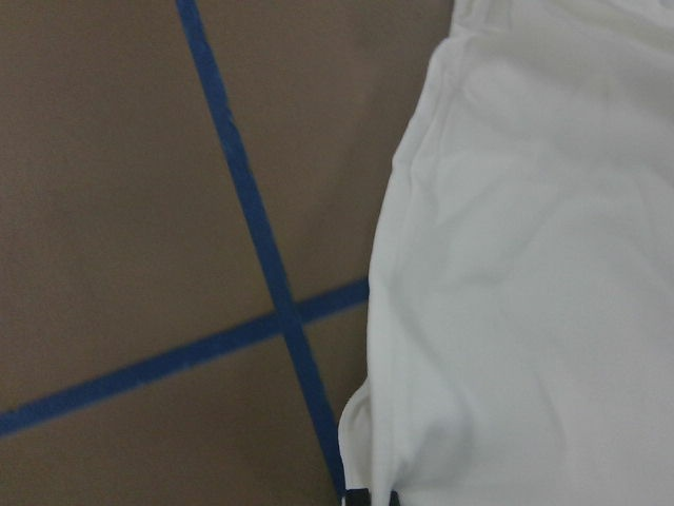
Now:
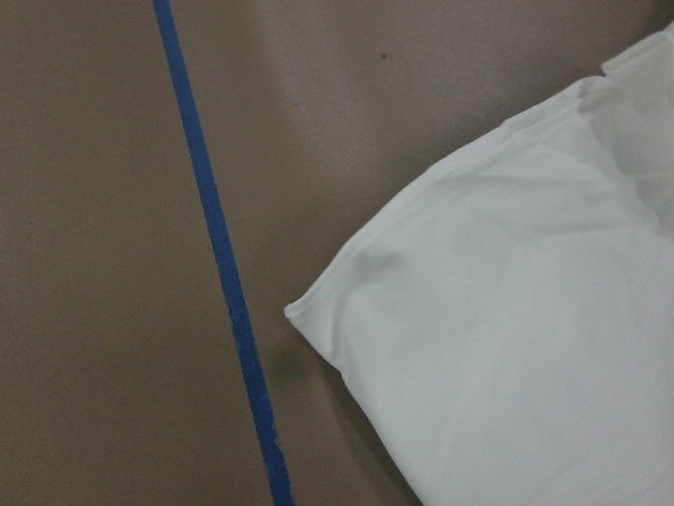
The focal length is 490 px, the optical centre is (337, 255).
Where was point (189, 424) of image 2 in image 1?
[146, 120]
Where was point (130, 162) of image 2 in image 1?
out of view
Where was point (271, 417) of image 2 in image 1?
[229, 107]
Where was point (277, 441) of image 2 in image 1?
[236, 128]
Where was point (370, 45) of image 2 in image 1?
out of view
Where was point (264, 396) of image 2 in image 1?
[222, 88]
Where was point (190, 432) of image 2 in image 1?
[147, 128]
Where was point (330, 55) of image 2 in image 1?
out of view
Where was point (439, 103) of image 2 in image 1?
out of view
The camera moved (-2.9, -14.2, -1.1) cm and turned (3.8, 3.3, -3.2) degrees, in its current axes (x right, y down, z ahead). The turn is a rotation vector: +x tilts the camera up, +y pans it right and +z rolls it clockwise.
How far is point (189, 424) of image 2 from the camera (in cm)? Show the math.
Same point in image 1: (146, 120)
Lens distortion: small
Corrected for the turn = (146, 120) rotated by (-3.8, -3.3, 3.2) degrees = (123, 140)
Parallax in y = 140 - 424 = -284 px
Pixels from centre = 140 - 255 = -115 px
Depth = (focal length * move down - pixels from centre * move ahead) / parallax = (490 * (-14.2) - (-115) * (-1.1)) / (-284) = (-6958 - 126.5) / (-284) = -7084.5 / (-284) = 24.9 cm
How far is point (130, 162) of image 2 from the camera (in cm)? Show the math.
Same point in image 1: out of view, so can't triangulate
Depth by eye ~ 28.5 cm
